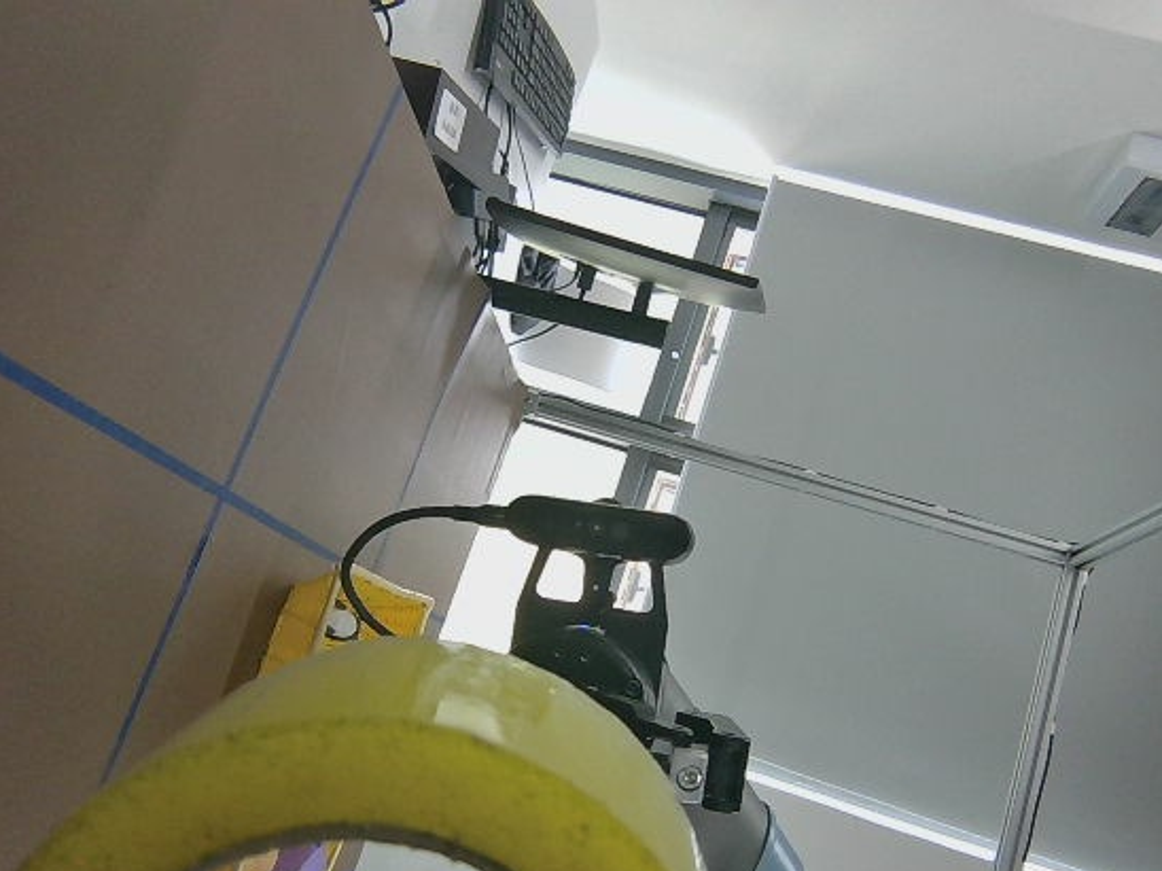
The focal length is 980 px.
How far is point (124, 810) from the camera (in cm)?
12.5
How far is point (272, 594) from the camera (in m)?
0.928
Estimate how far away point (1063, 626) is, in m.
1.488
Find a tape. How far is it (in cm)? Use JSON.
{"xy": [452, 751], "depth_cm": 12.6}
